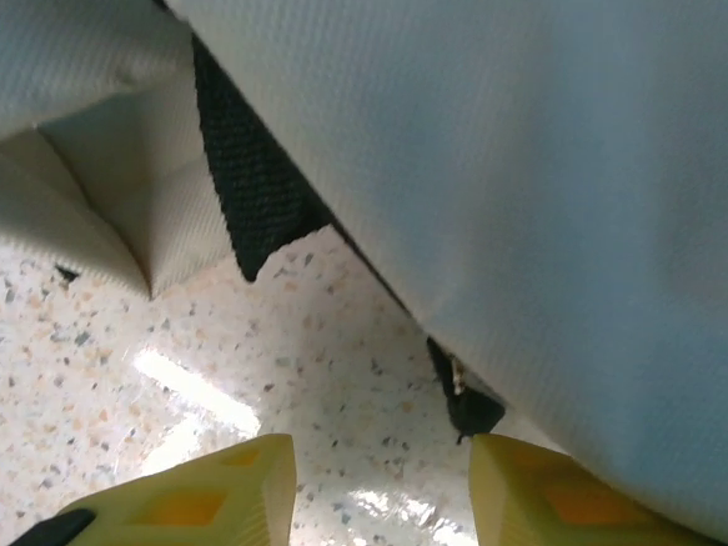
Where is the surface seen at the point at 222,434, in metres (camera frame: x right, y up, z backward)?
(-0.034, -0.039, -0.117)

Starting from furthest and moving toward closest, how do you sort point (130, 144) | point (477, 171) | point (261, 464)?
point (130, 144), point (261, 464), point (477, 171)

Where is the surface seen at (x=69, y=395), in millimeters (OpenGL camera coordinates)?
(-72, -30, -119)

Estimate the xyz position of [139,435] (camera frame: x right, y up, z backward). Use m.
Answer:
(-0.054, -0.039, -0.119)

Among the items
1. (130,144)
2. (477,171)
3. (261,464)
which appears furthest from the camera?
(130,144)

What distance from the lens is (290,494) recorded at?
89mm

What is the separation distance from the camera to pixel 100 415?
4.68 inches

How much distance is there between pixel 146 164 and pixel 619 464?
0.110 meters

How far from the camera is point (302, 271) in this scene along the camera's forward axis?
11.5 centimetres

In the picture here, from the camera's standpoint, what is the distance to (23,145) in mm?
104

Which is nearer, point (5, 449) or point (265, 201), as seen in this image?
point (265, 201)

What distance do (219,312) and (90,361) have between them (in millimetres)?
34

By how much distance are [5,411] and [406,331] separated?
10.0 centimetres

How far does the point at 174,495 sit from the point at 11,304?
0.078 meters

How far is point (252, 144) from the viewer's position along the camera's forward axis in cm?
7.1

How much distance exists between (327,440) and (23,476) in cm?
7.6

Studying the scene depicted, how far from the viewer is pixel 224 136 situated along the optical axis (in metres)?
0.070

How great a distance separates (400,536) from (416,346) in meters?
0.047

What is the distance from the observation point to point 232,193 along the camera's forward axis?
7.2 centimetres

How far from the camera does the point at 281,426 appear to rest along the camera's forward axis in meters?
0.117

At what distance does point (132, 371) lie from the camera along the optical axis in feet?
0.387

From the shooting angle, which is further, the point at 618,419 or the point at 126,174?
the point at 126,174

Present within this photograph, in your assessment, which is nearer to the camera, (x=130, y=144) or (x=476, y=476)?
(x=476, y=476)
